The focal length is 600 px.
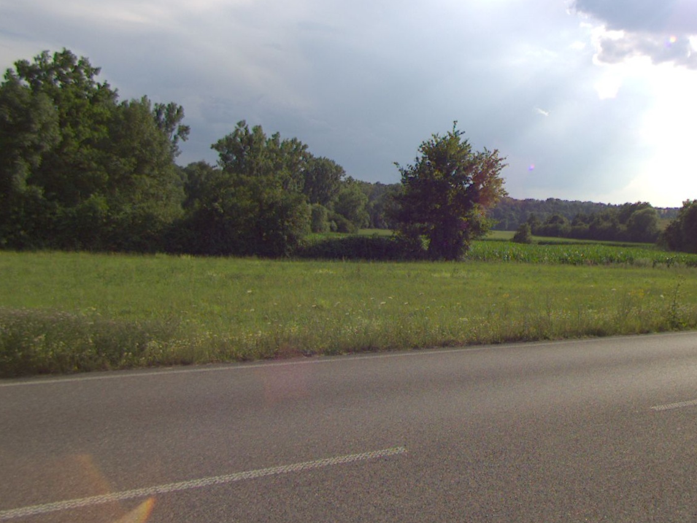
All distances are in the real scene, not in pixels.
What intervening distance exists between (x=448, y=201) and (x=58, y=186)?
24917mm

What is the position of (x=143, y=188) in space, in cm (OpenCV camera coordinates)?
(-1452, -504, 4564)

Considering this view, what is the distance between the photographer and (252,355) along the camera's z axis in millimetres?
8331

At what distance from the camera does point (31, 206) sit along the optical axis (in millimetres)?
37415

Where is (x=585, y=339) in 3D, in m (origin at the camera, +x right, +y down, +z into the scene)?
(4.03, 1.28, 9.86)

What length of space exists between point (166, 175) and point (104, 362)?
3893cm

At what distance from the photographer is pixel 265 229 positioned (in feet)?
132

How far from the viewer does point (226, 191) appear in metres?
39.0

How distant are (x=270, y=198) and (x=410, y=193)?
9550mm

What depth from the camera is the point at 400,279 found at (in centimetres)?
1940

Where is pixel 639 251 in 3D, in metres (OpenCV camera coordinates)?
(25.52, -0.78, 50.46)

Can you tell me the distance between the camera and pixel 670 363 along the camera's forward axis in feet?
25.7

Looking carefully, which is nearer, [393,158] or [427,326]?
[427,326]

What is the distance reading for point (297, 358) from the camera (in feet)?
26.5

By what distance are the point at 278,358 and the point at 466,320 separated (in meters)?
4.52

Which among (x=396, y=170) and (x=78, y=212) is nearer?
(x=78, y=212)

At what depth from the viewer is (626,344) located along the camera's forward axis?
9556 mm

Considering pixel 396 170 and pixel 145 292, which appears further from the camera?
pixel 396 170

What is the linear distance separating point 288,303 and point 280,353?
4.73 m

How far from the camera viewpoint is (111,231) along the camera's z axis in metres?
38.1

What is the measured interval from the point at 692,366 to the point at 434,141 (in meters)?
37.9

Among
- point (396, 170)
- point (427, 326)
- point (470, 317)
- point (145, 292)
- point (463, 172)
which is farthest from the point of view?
point (396, 170)

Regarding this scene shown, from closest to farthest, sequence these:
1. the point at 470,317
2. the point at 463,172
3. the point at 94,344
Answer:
the point at 94,344
the point at 470,317
the point at 463,172
